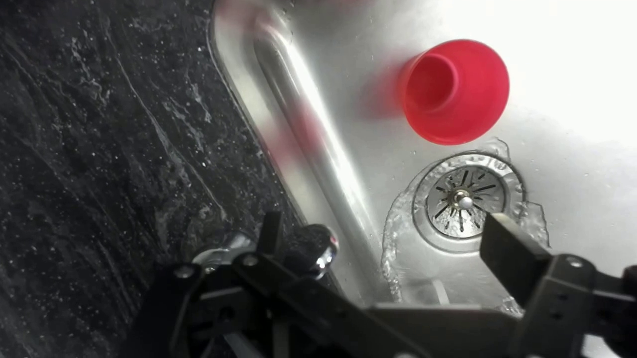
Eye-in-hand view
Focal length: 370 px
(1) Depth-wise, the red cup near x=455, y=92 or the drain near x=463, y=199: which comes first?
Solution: The red cup.
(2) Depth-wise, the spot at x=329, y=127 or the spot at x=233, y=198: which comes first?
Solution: The spot at x=233, y=198.
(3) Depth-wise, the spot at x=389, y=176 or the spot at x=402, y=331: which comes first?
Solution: The spot at x=402, y=331.
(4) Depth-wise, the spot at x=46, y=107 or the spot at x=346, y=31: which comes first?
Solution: The spot at x=46, y=107.
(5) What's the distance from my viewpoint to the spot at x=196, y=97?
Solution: Around 22.2 centimetres.
